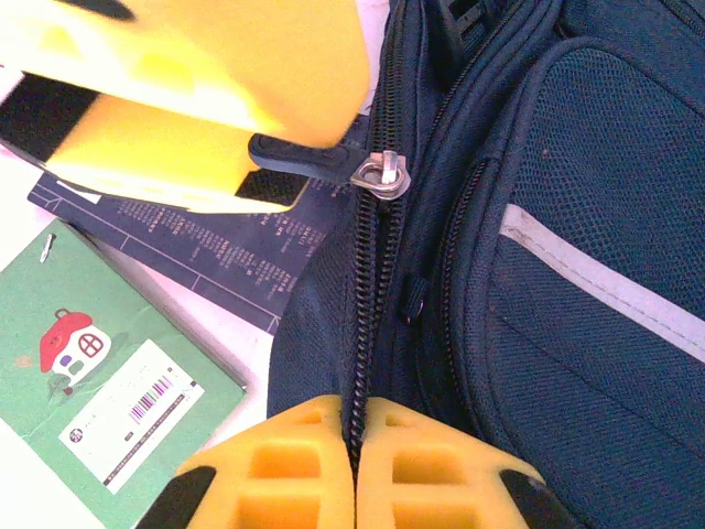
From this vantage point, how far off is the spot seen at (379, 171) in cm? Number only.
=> 9.1
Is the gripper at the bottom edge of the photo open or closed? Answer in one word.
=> Closed
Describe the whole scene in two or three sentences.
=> A dark blue bag with zips and a pale grey strip fills the right side of the photo, and yellow gripper fingers at the bottom meet at one of its zips. On the left, a green item with a red-roofed house picture and a barcode label lies on a white surface. Above it are a dark printed sheet or mat and a yellow object with black patches.
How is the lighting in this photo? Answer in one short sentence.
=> The lighting is bright, with washed-out highlights on the yellow object at the top left and on the white surface.
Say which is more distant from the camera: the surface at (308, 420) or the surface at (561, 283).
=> surface at (561, 283)
